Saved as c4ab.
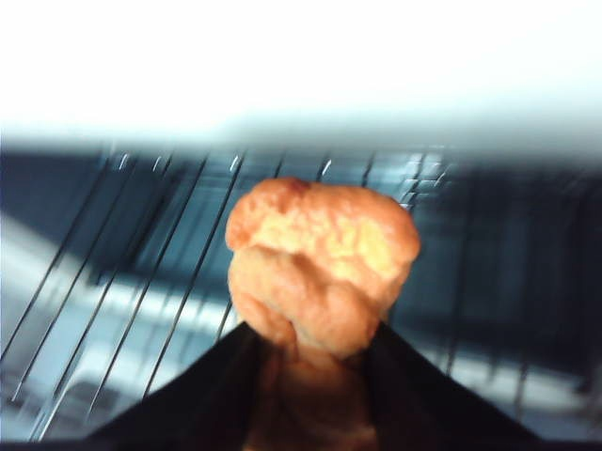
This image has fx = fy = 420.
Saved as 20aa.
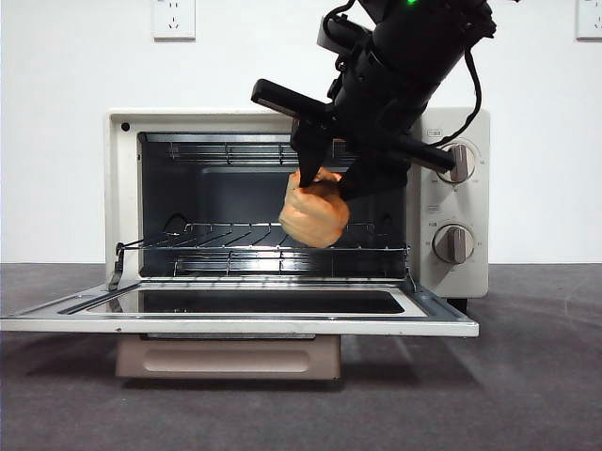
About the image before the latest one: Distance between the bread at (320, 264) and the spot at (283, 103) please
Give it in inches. 3.6 in
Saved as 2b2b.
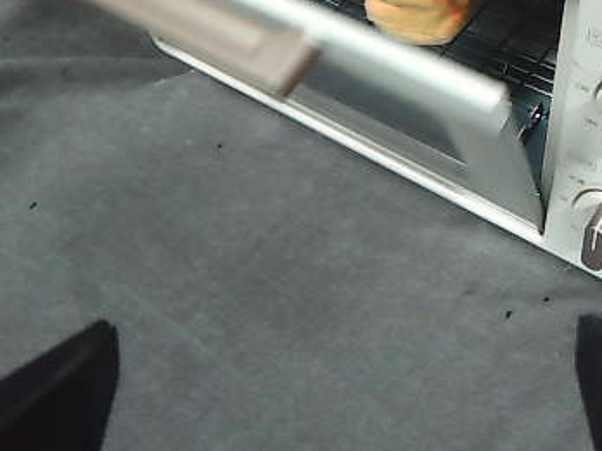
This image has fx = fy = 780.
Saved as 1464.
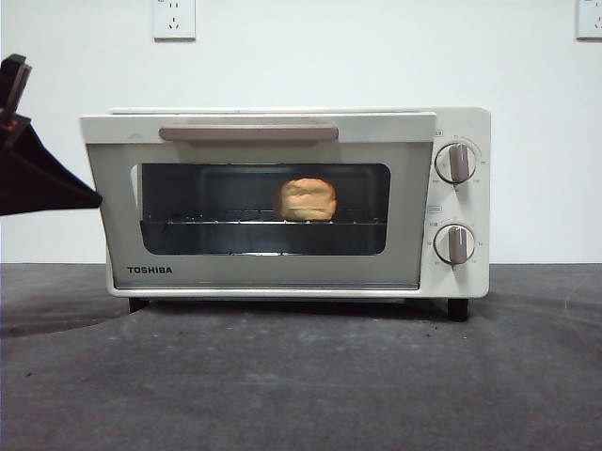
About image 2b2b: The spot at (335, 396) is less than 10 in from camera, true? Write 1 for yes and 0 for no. 0
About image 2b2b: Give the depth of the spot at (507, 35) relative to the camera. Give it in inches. 18.4 in
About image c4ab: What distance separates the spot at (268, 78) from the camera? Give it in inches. 6.2 in
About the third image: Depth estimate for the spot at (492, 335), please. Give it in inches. 16.3 in
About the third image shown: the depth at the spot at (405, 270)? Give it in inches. 17.5 in
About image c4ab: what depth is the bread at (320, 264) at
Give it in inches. 3.9 in
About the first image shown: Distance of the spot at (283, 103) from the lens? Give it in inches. 6.6 in
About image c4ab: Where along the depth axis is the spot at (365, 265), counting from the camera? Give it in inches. 4.0 in
